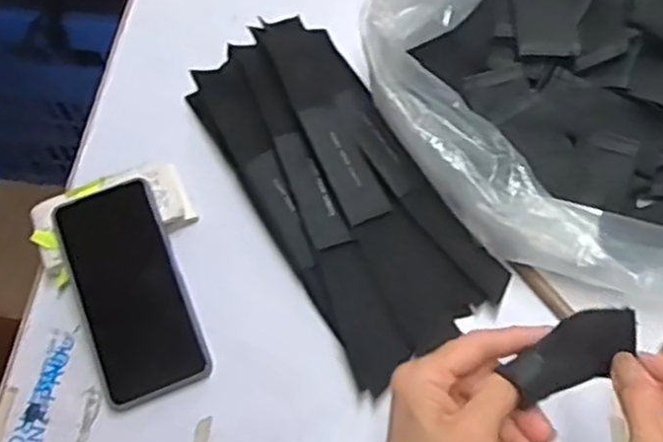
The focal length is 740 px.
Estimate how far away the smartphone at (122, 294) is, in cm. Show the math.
Edges: (94, 192), (164, 393)
True size parallel to the image plane ≈ 16.4 cm
Size in pixels = √((164 − 94)² + (393 − 192)²) = 213 px
Depth = focal length × true size / size in pixels = 740 × 16.4 / 213 = 57.0 cm
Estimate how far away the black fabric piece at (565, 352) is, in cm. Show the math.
Edges: (518, 395), (635, 315)
True size parallel to the image plane ≈ 7.5 cm
Size in pixels = √((635 − 518)² + (395 − 315)²) = 142 px
Depth = focal length × true size / size in pixels = 740 × 7.5 / 142 = 39.1 cm
